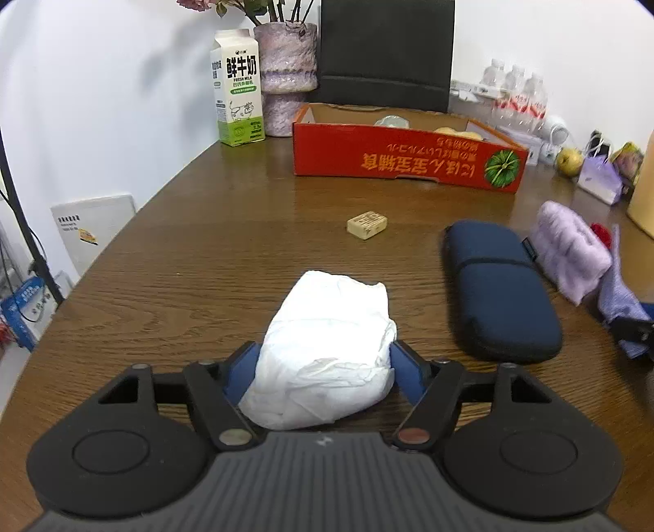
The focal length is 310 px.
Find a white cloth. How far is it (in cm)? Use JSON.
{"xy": [323, 366], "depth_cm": 12.5}
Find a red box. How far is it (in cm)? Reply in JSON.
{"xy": [334, 139], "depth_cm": 34.5}
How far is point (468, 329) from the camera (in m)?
0.160
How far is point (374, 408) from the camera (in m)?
0.142
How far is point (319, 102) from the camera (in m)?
0.522
